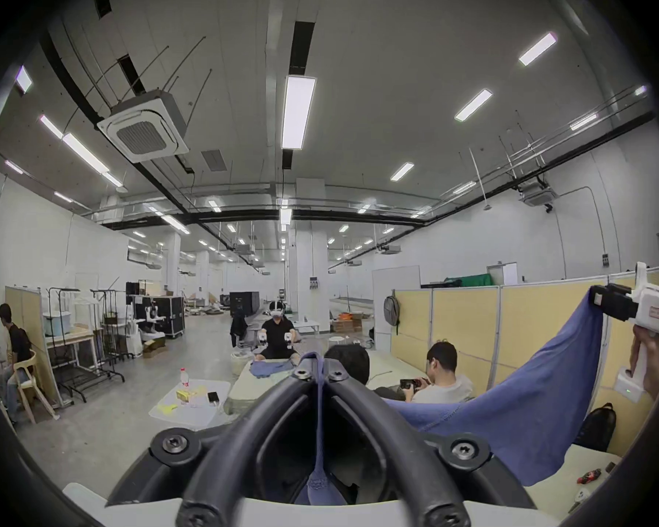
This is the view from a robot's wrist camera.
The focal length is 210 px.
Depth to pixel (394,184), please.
About 7064 millimetres.
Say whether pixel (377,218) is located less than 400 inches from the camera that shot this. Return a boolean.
True
